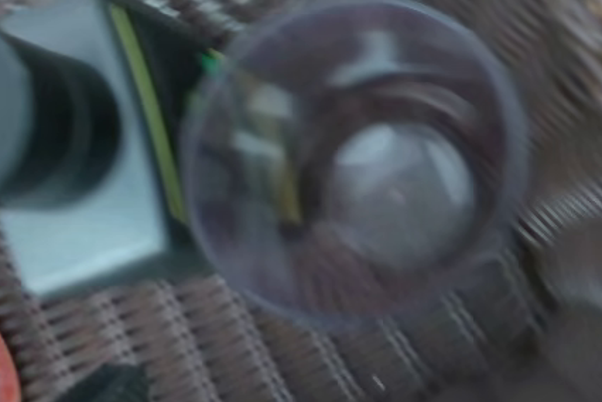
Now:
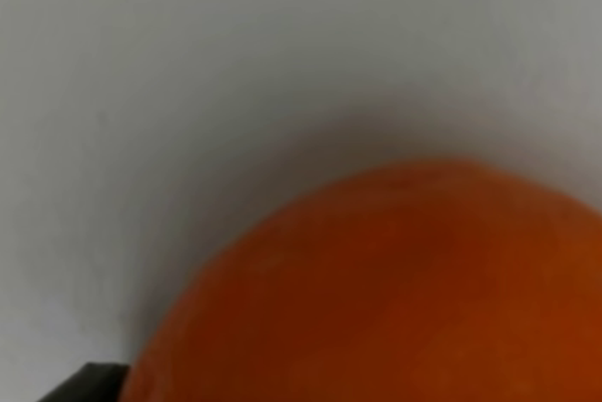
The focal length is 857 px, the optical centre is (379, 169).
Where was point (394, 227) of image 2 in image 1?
out of view
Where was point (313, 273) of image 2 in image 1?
out of view
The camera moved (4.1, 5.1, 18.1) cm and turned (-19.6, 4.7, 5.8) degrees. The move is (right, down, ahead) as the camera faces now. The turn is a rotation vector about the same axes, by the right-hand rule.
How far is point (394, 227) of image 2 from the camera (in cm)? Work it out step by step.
Same point in image 1: out of view, so can't triangulate
Depth ~ 8.6 cm
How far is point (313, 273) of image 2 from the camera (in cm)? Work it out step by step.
Same point in image 1: out of view, so can't triangulate
Depth ~ 8.4 cm
